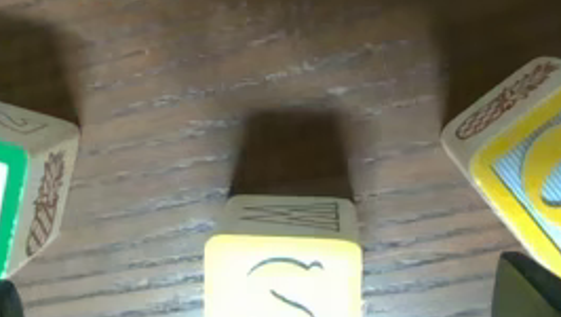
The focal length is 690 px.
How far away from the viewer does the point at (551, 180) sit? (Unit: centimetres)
12.6
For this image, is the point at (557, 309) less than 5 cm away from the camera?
No.
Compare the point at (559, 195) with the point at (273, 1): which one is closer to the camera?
point at (559, 195)
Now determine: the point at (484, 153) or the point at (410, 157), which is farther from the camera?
point at (410, 157)
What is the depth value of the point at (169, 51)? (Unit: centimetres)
15.6
